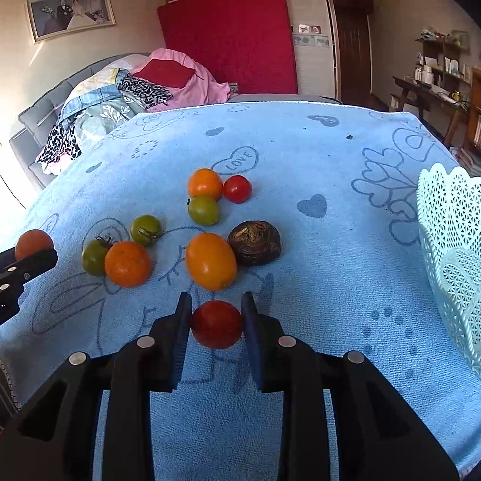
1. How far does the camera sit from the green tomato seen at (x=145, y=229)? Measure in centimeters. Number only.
19.7
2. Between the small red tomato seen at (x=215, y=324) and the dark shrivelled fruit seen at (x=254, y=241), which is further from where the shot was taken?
dark shrivelled fruit
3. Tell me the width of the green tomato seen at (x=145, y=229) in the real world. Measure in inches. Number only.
1.2
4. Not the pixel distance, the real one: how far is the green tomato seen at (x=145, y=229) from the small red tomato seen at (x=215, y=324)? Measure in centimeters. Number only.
12.0
